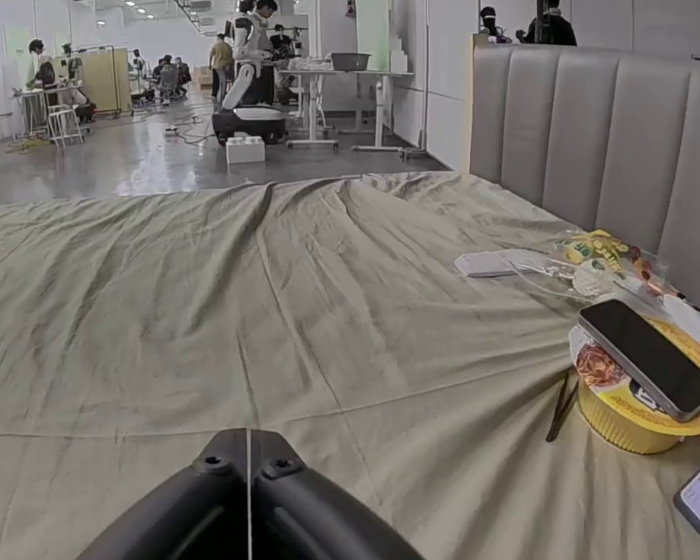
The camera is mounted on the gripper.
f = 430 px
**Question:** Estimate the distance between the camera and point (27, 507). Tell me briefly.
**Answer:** Roughly 0.24 metres.

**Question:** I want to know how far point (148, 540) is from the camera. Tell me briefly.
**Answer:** Looks like 0.06 metres.

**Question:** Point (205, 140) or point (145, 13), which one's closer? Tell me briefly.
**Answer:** Going with point (205, 140).

